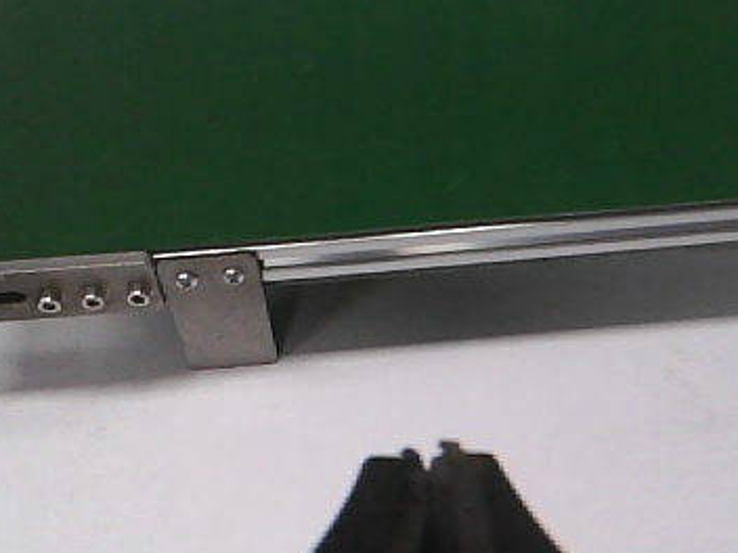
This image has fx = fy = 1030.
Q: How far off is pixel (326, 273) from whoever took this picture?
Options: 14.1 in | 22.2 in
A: 14.1 in
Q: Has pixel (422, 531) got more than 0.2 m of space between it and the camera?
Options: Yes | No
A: No
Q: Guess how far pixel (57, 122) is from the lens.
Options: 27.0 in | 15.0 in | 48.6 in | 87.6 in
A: 15.0 in
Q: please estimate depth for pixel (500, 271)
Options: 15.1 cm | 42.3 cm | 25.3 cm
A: 42.3 cm
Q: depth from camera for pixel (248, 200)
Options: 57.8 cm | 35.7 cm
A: 35.7 cm
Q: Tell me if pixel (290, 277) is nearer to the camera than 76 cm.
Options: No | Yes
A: Yes
